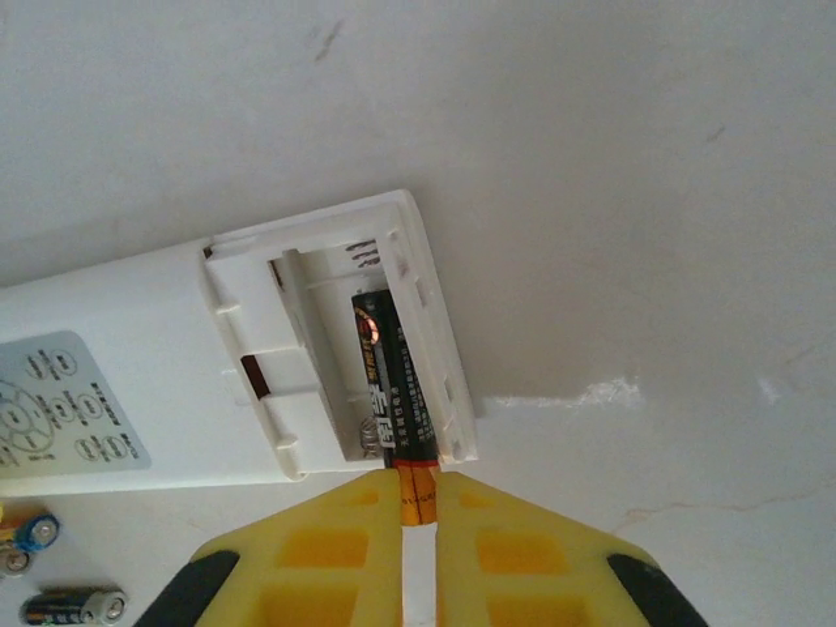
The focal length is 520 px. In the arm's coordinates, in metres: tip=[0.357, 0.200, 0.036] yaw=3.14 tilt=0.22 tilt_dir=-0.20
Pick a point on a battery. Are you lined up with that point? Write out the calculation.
Battery: pixel (388, 378)
Where the gripper would land: (430, 472)
Gap right in the image: about -0.007 m
Gap up in the image: about 0.022 m
Image right, in the arm's axes = (cos(yaw), sin(yaw)) = (cos(3.14), sin(3.14)) = (-1.000, 0.002)
Image up, in the arm's axes = (-sin(yaw), cos(yaw)) = (-0.002, -1.000)
Move = gap right * image right + gap up * image up = -0.007 * (-1.000, 0.002) + 0.022 * (-0.002, -1.000) = (0.007, -0.022) m
Target = tip + move = (0.357, 0.200) + (0.007, -0.022) = (0.364, 0.178) m
Distance to move = sqrt(0.007^2 + (-0.022)^2) = 0.023 m
Lined up (within 0.02 m)? 0.023 >= 0.02, so no
